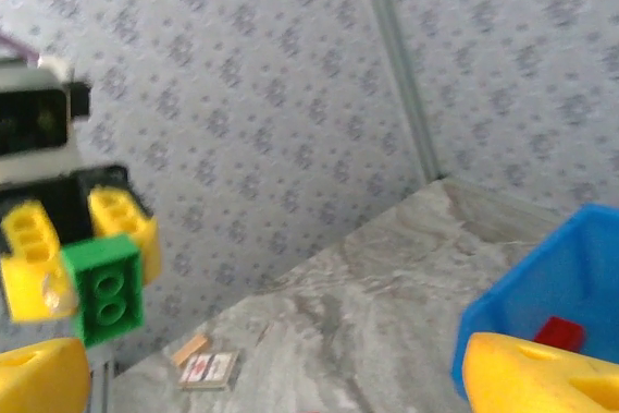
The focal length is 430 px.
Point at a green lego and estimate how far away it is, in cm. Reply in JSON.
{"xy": [102, 265], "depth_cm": 19.5}
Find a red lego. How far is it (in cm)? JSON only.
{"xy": [559, 333], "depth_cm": 44.0}
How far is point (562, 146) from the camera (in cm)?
57.9
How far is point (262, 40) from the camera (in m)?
0.71
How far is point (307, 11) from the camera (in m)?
0.72
